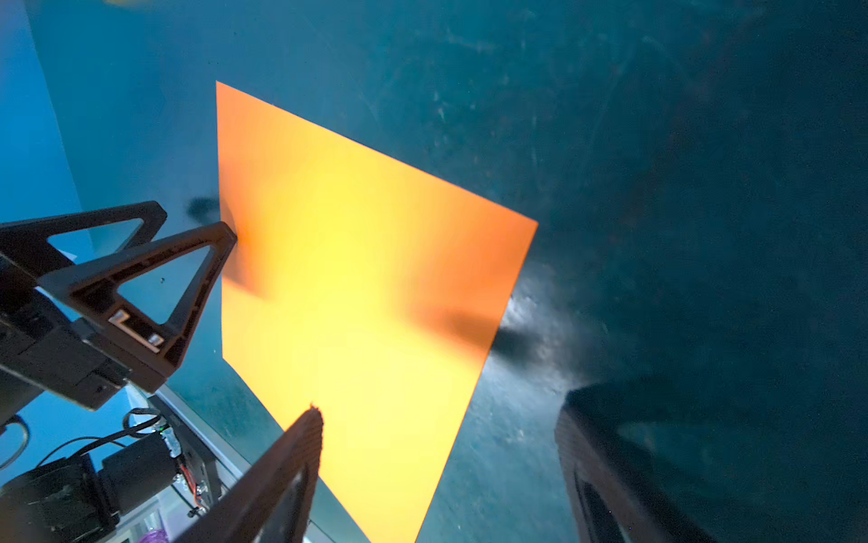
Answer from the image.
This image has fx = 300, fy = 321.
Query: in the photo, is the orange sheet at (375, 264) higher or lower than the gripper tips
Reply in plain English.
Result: The orange sheet at (375, 264) is higher in the photo.
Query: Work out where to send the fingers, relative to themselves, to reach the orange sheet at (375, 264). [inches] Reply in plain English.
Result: The gripper-frame move from the fingertips to the orange sheet is 1.0 in to the left, 1.0 in up and 2.0 in forward.
